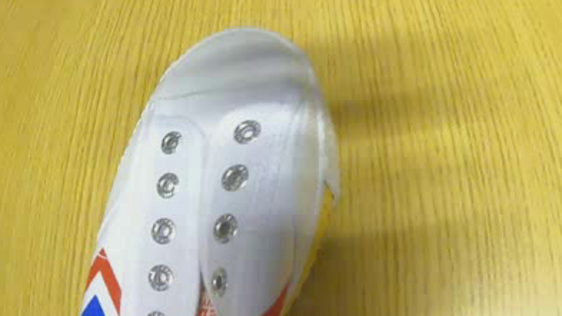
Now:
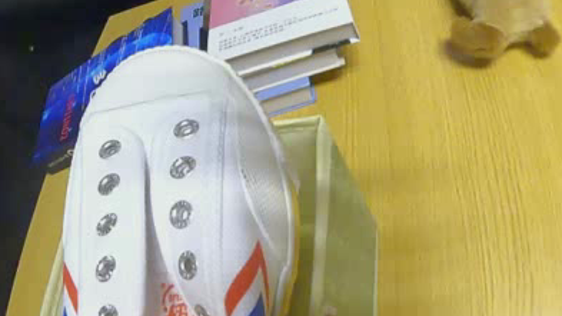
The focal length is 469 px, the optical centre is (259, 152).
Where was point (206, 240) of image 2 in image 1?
moved
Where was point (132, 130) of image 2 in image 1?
moved
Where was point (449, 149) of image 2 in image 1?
[93, 37]
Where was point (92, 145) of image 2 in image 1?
moved
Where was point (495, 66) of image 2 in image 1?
out of view
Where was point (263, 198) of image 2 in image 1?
moved
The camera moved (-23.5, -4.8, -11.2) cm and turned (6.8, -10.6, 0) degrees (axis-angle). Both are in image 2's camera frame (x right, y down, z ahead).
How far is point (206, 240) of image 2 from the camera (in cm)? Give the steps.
In image 1: it moved, so can't triangulate
Estimated depth: about 14.0 cm
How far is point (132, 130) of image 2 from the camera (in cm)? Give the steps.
In image 1: it moved, so can't triangulate
Estimated depth: about 16.8 cm
